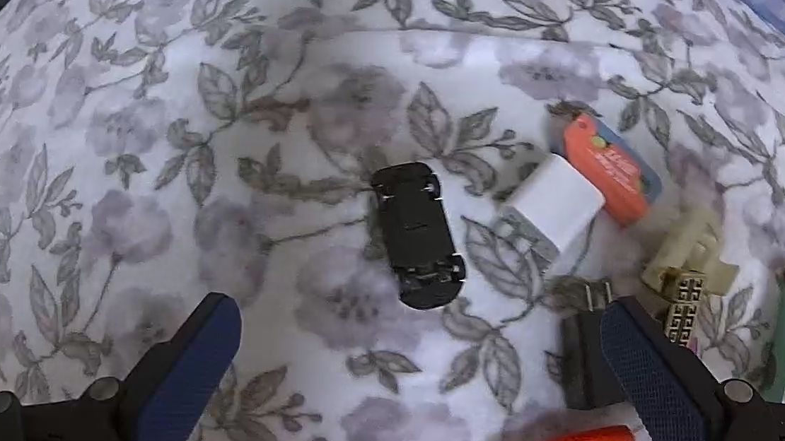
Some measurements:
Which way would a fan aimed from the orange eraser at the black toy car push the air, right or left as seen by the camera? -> left
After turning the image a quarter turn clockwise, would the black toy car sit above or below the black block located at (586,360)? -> above
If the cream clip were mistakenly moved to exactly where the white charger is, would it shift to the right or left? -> left
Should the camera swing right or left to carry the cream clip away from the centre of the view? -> left
